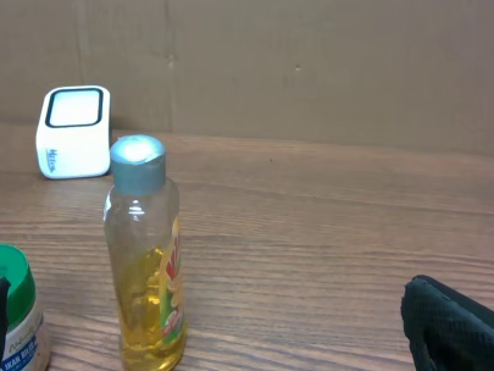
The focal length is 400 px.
1. If the yellow bottle @ (x=143, y=201) started tipping sideways toward the green-lidded jar @ (x=0, y=259), which side of the yellow bottle @ (x=143, y=201), left or right as the camera sees it, would need a brace?
[1] right
[2] left
2
2. With scissors working up from the picture's bottom, which of the green-lidded jar @ (x=0, y=259) or the yellow bottle @ (x=143, y=201) do they reach first?
[1] the green-lidded jar
[2] the yellow bottle
1
3. If you push the yellow bottle @ (x=143, y=201) sideways from its right side, as seen from the camera, does it move away from the gripper or toward the gripper?
[1] away from the gripper
[2] toward the gripper
1
